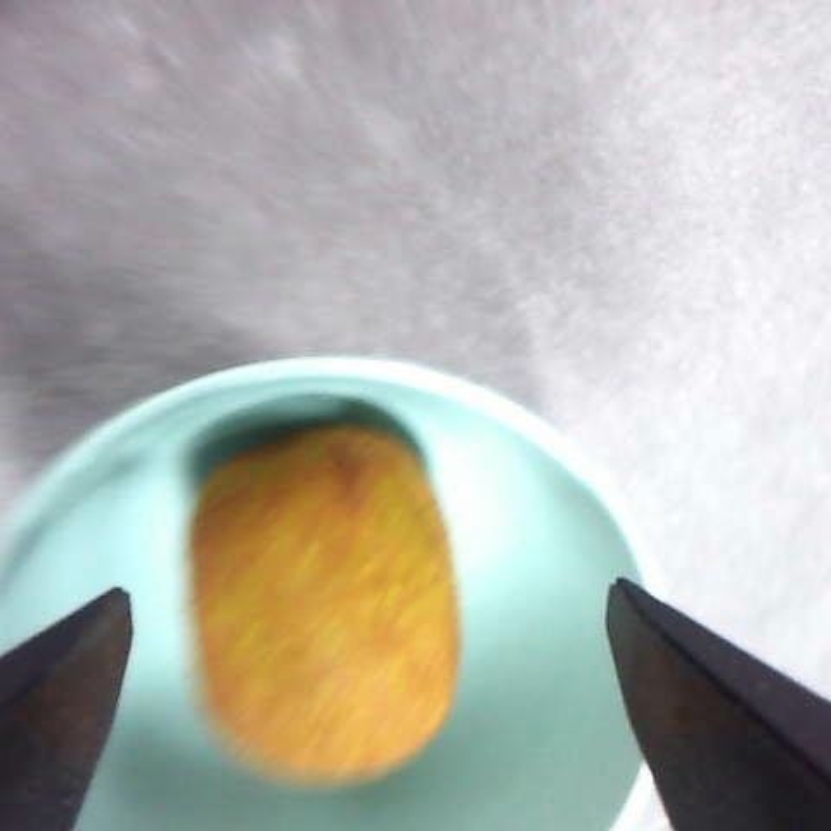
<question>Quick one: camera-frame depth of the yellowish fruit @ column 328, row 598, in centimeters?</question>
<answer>14.3 cm</answer>
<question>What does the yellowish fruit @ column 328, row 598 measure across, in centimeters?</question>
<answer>5.1 cm</answer>
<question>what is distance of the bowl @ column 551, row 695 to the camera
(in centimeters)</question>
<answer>19.5 cm</answer>
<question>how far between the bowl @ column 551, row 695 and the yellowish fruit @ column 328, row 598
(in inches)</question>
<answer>3.2 in</answer>
